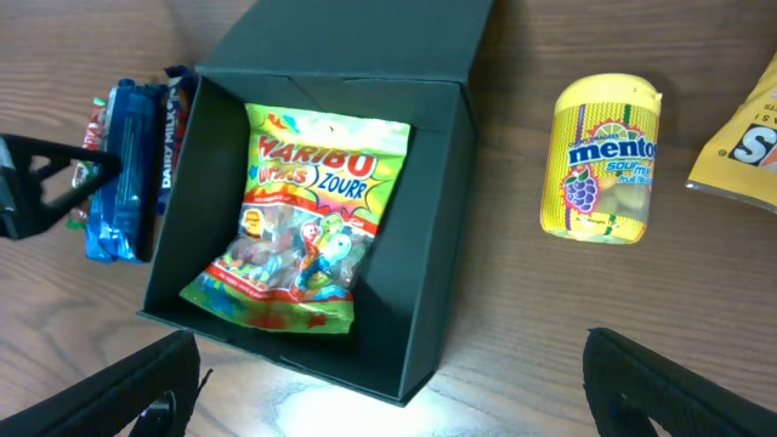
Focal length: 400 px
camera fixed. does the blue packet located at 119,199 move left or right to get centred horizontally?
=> right
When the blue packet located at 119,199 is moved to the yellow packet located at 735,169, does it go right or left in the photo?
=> right
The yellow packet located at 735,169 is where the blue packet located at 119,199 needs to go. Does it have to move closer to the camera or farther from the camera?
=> closer
